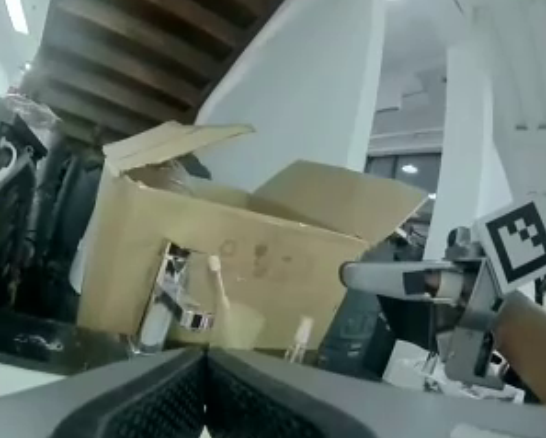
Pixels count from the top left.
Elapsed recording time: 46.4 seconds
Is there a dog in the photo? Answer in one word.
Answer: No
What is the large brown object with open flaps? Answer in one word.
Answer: Box
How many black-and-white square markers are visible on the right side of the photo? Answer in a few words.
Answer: Just one
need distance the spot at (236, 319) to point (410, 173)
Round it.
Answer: 609 centimeters.
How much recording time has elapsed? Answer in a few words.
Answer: 46.4 seconds
